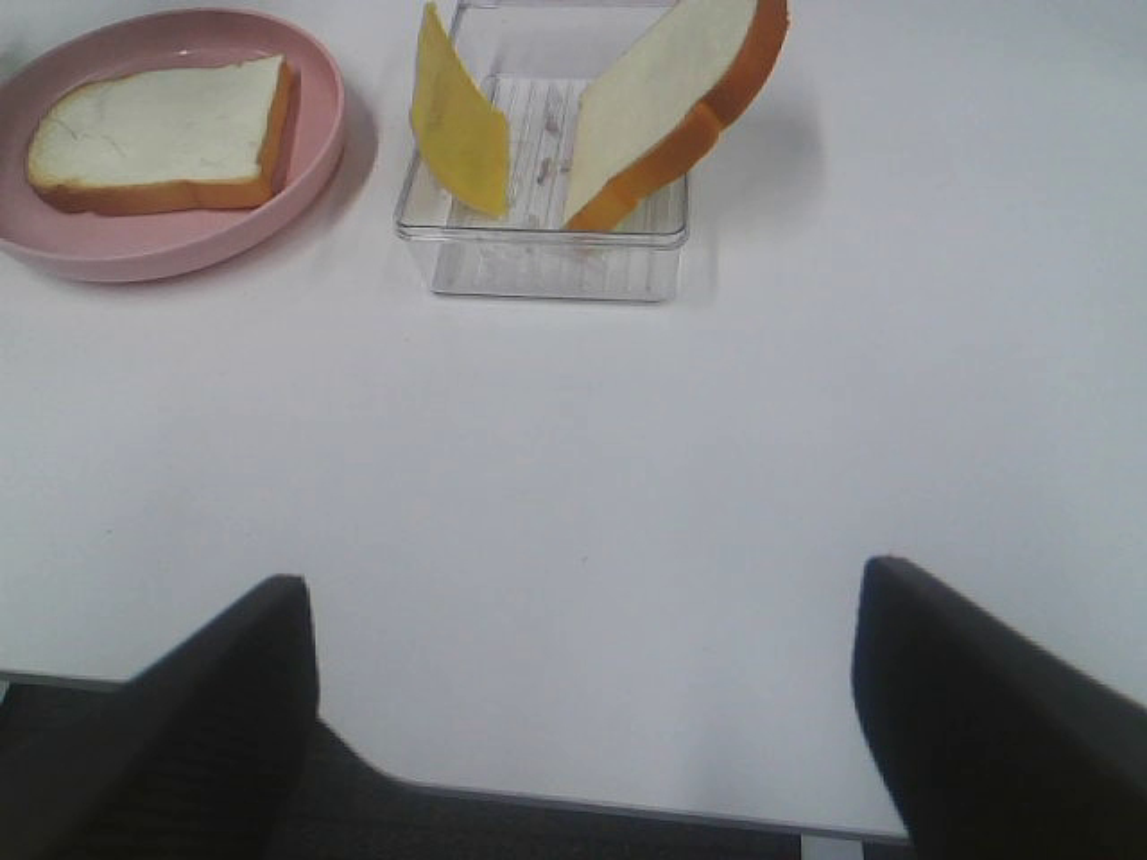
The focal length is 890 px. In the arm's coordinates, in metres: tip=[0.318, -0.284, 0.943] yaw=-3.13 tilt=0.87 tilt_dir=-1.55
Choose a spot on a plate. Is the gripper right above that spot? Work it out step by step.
Plate: at (180, 249)
Going straight down, the gripper lands at: (570, 793)
Error right in the picture ≈ -0.183 m
Error up in the picture ≈ 0.240 m
Picture right, in the arm's axes = (cos(yaw), sin(yaw)) = (cos(-3.13), sin(-3.13)) = (-1.000, -0.012)
Picture up, in the arm's axes = (-sin(yaw), cos(yaw)) = (0.012, -1.000)
Move = error right × picture right + error up × picture up = -0.183 × (-1.000, -0.012) + 0.240 × (0.012, -1.000) = (0.186, -0.238) m
Target = tip + move = (0.318, -0.284) + (0.186, -0.238) = (0.504, -0.522) m
Distance to move = √(0.186² + (-0.238)²) = 0.302 m
Lined up (within 0.02 m)? 0.302 ≥ 0.02, so no
